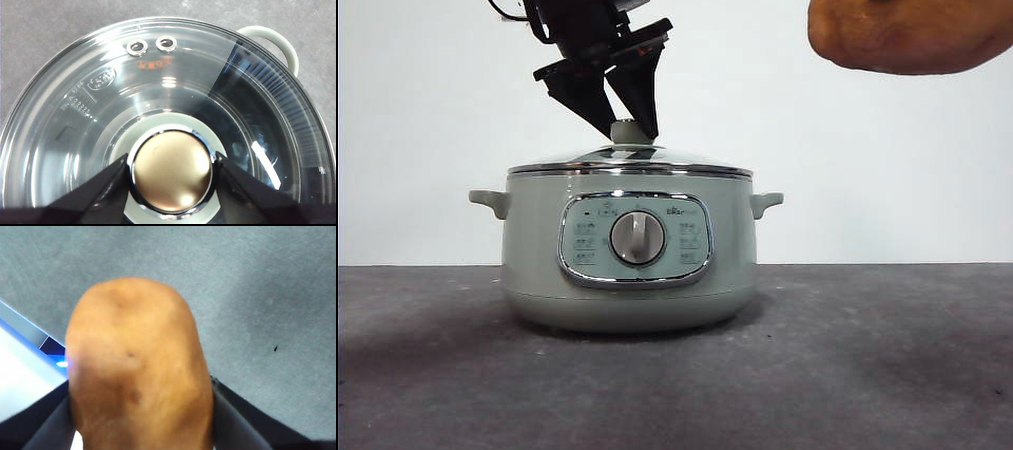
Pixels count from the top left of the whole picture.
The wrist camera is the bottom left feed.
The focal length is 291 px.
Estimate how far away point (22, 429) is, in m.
0.08
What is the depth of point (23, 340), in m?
0.34
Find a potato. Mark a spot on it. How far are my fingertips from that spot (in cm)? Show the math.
Where the fingertips would meet: pixel (147, 383), depth ≈ 13.4 cm
Potato: pixel (136, 379), depth ≈ 8.8 cm
Forward = object depth - fingertip depth = 8.8 - 13.4 = -4.6 cm
Right of the fingertips ≈ -0.3 cm
Down from the fingertips ≈ -1.0 cm
Straight-line distance = √(forward² + right² + down²) = √((-4.6)² + (-0.3)² + (-1.0)²) = 4.7 cm
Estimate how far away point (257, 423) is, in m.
0.09
